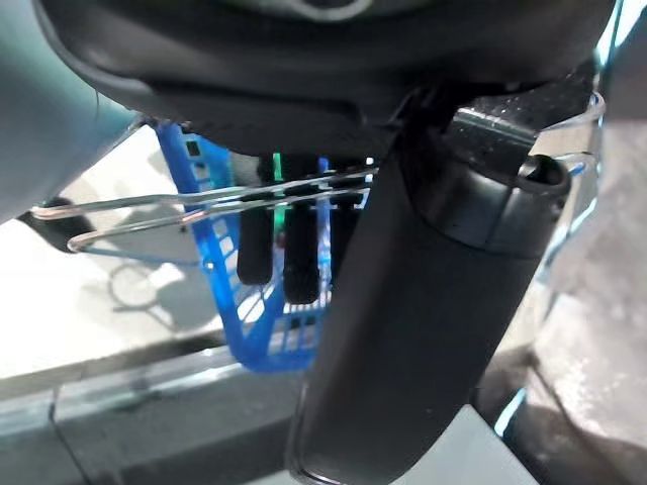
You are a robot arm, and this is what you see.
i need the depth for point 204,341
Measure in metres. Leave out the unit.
0.690
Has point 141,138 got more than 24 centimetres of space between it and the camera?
Yep.
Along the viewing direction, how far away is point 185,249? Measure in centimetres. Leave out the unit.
62.4
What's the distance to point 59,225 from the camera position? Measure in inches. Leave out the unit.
20.7
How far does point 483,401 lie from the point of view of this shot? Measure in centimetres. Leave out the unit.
75.5
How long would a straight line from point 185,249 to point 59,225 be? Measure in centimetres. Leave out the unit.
19.2
